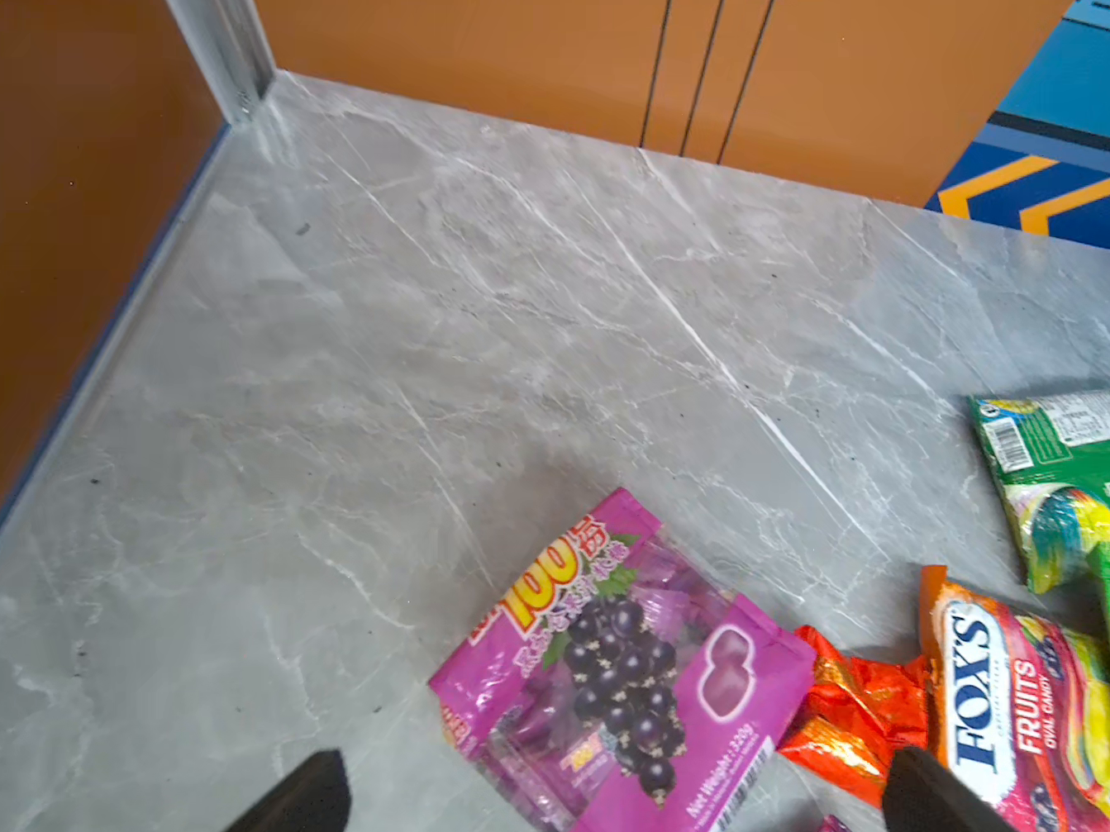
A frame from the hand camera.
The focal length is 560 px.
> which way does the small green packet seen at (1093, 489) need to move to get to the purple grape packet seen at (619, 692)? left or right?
left
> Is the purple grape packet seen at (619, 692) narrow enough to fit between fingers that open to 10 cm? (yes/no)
no
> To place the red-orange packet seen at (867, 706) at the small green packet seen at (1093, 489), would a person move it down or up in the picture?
up
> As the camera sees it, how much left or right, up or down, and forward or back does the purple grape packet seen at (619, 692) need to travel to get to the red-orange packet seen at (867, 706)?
right 13.5 cm; down 2.8 cm; forward 5.4 cm
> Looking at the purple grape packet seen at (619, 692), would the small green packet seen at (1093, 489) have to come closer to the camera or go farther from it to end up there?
closer
